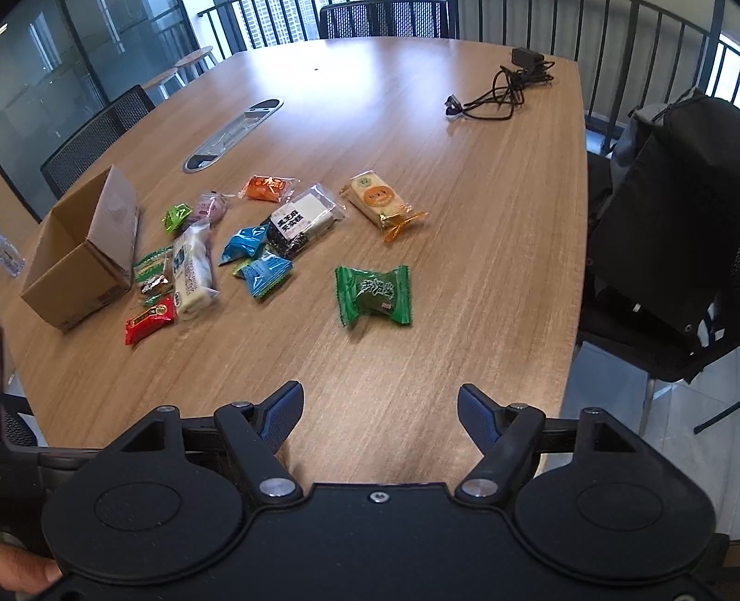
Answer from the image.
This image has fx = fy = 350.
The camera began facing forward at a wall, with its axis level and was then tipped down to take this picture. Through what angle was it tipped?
56 degrees

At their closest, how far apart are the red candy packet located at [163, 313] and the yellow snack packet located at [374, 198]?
0.23 meters

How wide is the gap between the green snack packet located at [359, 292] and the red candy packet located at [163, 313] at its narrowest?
0.19 meters

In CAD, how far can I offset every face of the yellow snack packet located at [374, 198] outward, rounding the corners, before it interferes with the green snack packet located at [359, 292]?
0.04 meters

